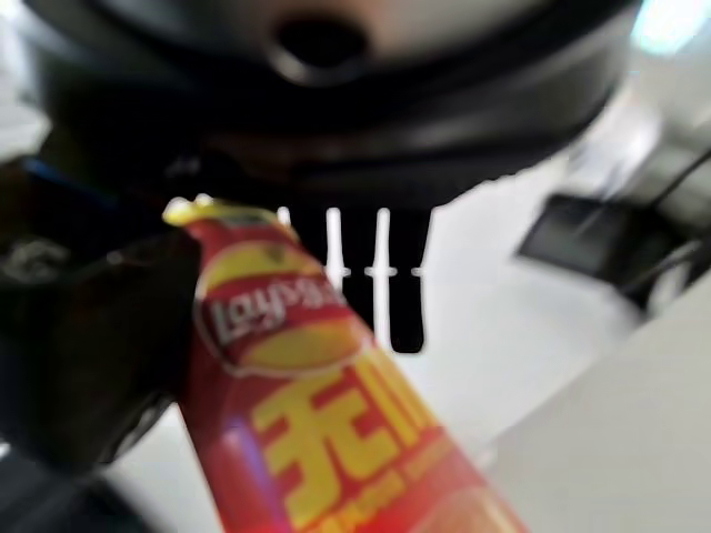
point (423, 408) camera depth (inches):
3.1
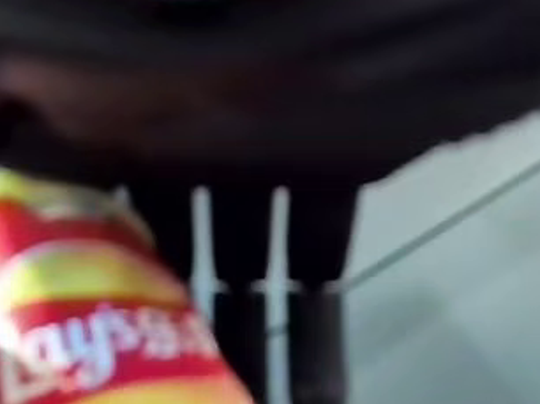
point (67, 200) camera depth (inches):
3.5
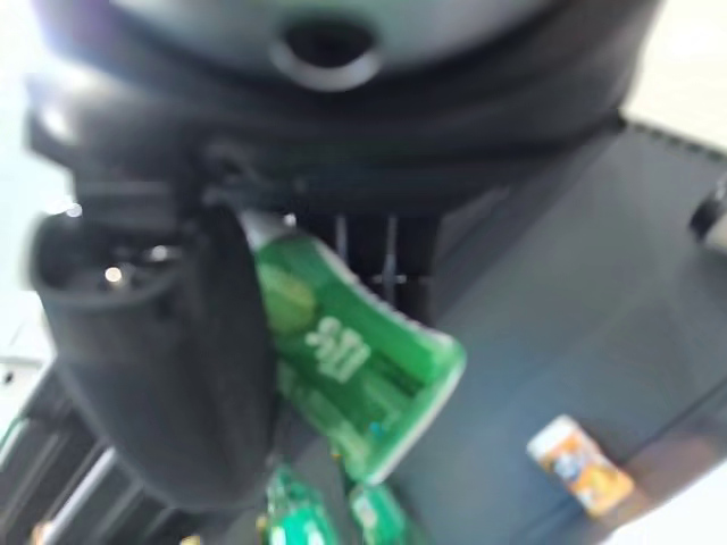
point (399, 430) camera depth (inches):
3.0
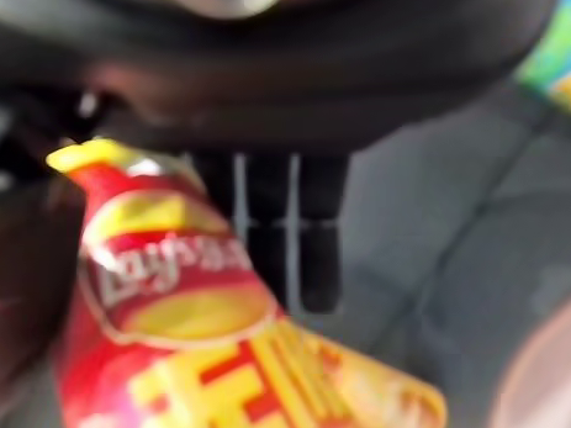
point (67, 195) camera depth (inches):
2.3
